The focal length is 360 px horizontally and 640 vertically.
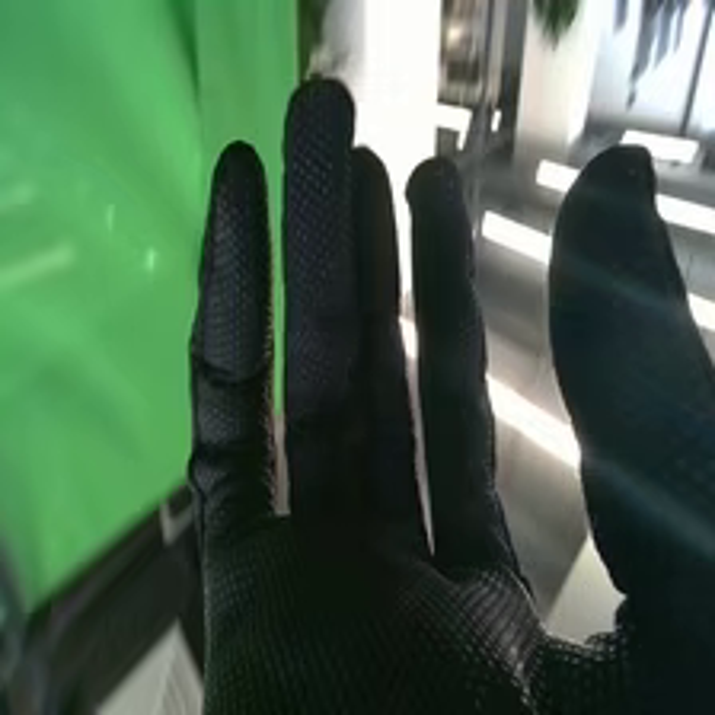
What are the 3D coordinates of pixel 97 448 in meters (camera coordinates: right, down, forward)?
(-0.825, 0.164, 1.118)

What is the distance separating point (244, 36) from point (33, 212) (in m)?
0.616

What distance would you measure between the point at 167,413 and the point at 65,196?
0.484m

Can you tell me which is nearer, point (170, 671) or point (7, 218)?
point (7, 218)

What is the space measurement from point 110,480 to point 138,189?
1.798 ft

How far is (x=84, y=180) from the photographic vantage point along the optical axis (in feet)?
3.102

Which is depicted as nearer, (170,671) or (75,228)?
(75,228)

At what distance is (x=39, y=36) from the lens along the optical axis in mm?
834

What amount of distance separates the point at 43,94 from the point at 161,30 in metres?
0.286

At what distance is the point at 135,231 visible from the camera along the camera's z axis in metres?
1.052

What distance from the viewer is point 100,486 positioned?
1.150 meters

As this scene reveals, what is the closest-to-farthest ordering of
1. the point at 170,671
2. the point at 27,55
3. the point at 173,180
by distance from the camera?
the point at 27,55 → the point at 173,180 → the point at 170,671

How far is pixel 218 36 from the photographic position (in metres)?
1.064

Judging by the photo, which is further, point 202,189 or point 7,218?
point 202,189

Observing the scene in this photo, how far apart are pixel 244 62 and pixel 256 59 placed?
4.3 cm

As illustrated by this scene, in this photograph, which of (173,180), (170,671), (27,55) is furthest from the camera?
(170,671)

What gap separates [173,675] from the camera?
6.837ft

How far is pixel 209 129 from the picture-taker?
1105mm

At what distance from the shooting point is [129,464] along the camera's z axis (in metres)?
1.203

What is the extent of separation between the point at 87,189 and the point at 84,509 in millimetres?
567

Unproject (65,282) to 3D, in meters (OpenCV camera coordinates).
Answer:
(-0.797, -0.110, 0.963)

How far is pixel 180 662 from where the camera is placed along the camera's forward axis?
2.138m

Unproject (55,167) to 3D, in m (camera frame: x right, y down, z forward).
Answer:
(-0.769, -0.266, 0.900)
